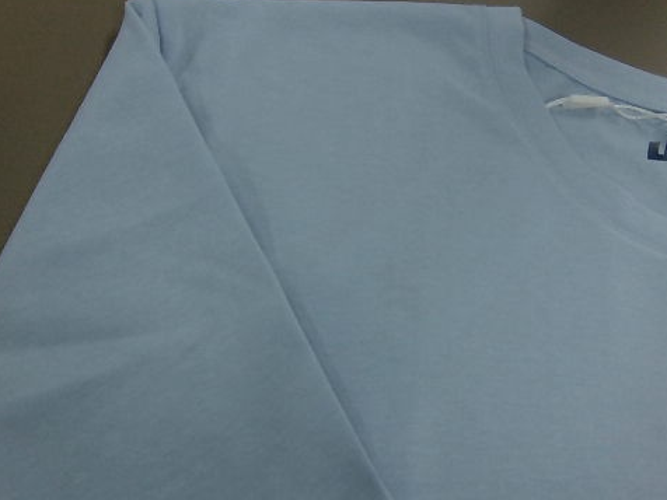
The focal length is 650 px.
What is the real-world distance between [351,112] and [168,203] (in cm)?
8.1

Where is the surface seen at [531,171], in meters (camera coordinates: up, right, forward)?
(0.032, 0.079, 0.261)

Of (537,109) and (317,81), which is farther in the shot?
(537,109)

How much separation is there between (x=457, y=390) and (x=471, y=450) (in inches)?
0.75

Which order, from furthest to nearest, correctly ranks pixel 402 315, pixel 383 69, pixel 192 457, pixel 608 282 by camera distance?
pixel 383 69 → pixel 608 282 → pixel 402 315 → pixel 192 457

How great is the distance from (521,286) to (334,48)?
0.121 metres

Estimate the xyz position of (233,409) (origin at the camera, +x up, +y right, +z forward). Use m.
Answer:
(-0.047, -0.030, 0.194)

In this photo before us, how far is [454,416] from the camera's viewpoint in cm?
20.8

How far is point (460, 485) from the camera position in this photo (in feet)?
0.654

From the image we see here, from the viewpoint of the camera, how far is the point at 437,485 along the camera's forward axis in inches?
7.78

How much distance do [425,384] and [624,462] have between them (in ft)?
0.232

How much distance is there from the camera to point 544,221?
0.252 m

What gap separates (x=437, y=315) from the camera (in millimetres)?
223

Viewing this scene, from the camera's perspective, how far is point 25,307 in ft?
0.636

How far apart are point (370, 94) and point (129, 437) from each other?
156mm

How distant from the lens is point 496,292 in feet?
0.764

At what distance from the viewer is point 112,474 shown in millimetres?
179

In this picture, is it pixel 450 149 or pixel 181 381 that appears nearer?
pixel 181 381

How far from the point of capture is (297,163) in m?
0.238

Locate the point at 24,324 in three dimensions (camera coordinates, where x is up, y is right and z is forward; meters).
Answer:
(-0.022, -0.091, 0.192)

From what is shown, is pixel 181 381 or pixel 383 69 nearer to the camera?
pixel 181 381

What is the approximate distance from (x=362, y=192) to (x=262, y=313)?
0.060 meters

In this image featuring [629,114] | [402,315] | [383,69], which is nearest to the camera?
[402,315]
